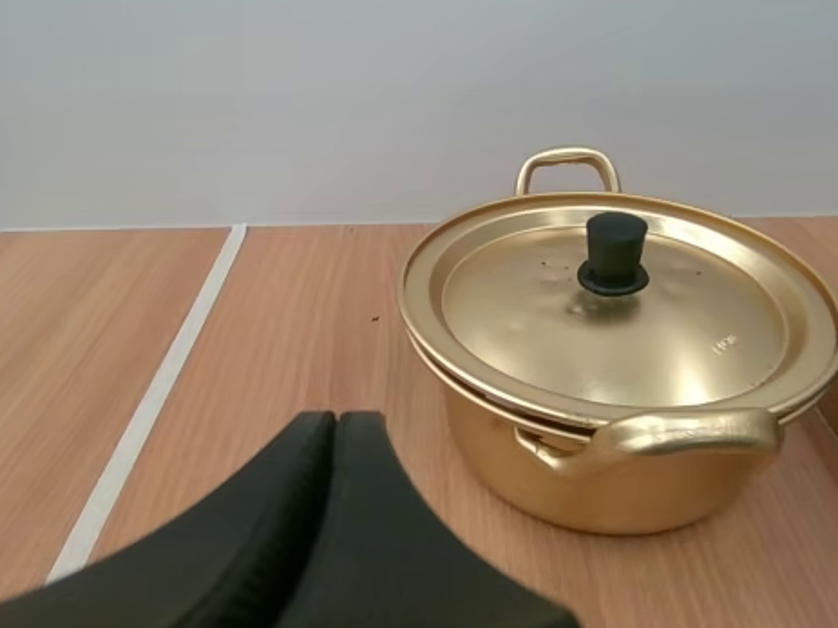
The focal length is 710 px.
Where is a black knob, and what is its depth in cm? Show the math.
Location: (612, 252)
Endpoints: (613, 212), (613, 295)
Span in the image = 295 − 212 = 83 px
Real span ≈ 3.3 cm
Depth = focal length × real span / span in the image = 710 × 3.3 / 83 = 28.2 cm
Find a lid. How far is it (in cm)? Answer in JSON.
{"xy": [554, 310], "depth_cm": 26.8}
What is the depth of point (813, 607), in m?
0.240
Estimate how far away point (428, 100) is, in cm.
45.3
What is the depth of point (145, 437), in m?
0.324
